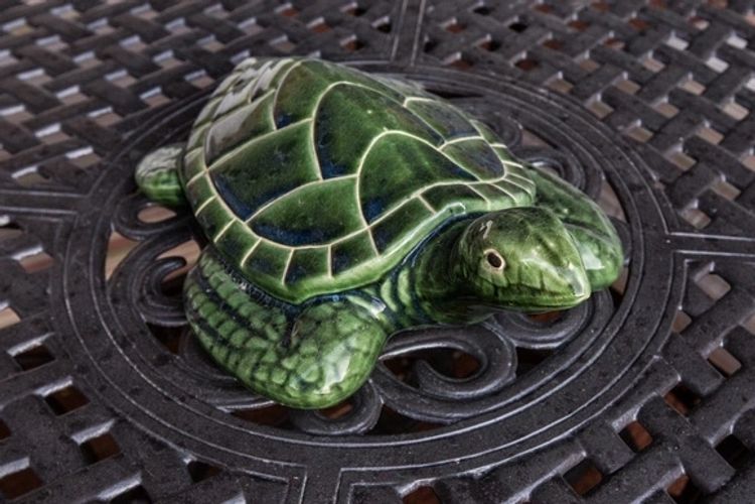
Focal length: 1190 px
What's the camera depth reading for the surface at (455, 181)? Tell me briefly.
Maybe 48.9cm.

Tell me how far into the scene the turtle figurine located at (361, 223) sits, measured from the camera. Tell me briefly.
About 48.3cm from the camera.

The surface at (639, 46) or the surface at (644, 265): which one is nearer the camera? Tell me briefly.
The closer one is the surface at (644, 265).

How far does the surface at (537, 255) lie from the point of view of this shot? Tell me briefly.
The camera is 45.2cm from the surface at (537, 255).

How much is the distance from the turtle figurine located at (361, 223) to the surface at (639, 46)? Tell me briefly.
~24.5cm

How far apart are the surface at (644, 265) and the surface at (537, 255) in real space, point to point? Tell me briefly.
Looks like 10.4cm.

